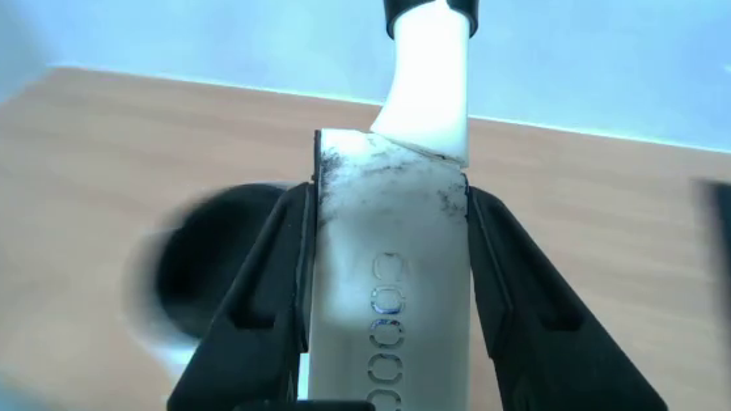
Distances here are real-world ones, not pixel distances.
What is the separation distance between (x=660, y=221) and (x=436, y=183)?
56.7 cm

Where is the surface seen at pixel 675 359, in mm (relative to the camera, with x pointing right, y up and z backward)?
(322, -160, -442)

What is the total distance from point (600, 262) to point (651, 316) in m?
0.081

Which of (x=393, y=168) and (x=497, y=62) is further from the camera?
(x=497, y=62)

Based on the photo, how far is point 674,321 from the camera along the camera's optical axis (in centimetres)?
46.7

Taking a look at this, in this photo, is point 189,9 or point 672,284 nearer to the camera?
point 672,284

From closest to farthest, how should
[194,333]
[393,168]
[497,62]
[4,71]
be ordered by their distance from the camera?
1. [393,168]
2. [194,333]
3. [497,62]
4. [4,71]

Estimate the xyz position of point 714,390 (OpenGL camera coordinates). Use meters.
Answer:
(0.346, -0.184, -0.422)

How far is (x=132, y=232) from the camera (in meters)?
0.652

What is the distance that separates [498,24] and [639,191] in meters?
0.300

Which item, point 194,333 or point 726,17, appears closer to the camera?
point 194,333

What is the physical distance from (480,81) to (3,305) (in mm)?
754

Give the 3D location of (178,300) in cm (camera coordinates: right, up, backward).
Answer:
(-13.4, -6.9, -30.3)

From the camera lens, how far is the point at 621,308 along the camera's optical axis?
48.2 cm

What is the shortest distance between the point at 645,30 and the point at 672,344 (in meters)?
0.372

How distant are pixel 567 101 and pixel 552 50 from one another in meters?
0.084

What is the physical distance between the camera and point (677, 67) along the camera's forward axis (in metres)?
0.543

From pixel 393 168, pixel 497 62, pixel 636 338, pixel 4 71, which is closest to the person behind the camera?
pixel 393 168

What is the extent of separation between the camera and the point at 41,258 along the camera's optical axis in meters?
0.628

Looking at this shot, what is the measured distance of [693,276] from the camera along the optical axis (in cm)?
50.0

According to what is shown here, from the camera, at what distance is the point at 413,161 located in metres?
0.134

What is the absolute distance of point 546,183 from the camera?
1.980ft

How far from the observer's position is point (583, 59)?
0.580 meters
